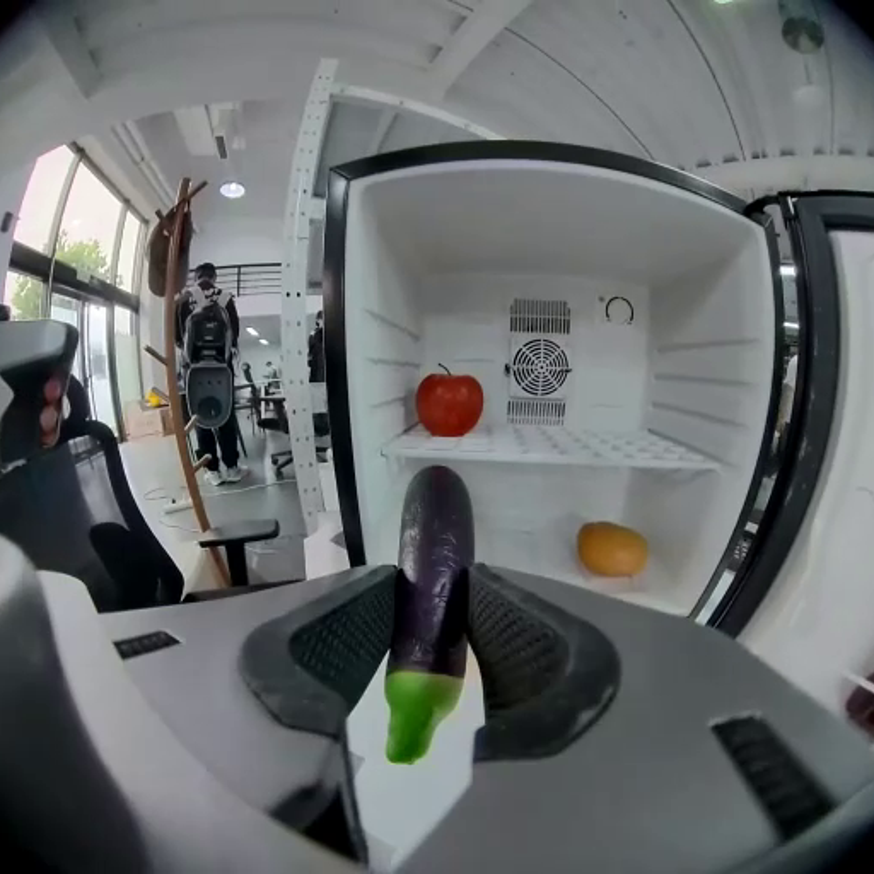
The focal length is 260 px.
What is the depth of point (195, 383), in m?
1.267
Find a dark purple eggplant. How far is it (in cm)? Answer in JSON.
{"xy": [436, 548], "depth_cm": 10.9}
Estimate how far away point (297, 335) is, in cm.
47.0
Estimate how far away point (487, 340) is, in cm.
36.5
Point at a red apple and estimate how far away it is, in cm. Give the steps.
Position in the image: (449, 403)
Edge pixels: (417, 405), (482, 405)
Size in the image = 482 − 417 = 65 px
Actual size ≈ 7.2 cm
Distance from the camera = focal length × actual size ÷ size in the image = 260 × 7.2 ÷ 65 = 28.8 cm
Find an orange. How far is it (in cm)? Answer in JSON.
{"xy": [610, 548], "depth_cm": 26.1}
